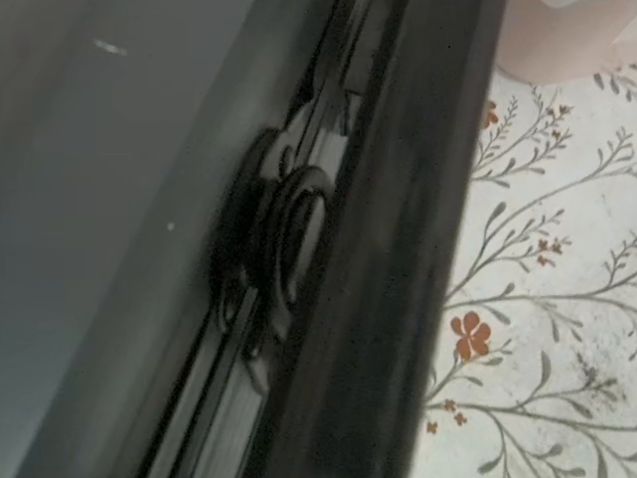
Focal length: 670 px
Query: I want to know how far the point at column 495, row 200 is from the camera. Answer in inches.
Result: 10.1 in
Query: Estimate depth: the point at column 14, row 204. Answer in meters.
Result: 0.059 m
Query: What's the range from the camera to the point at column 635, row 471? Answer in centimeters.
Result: 23.3 cm
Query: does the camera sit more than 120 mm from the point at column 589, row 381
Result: Yes
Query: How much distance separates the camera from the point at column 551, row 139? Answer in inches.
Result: 10.6 in
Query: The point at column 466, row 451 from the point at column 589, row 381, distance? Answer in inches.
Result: 2.1 in
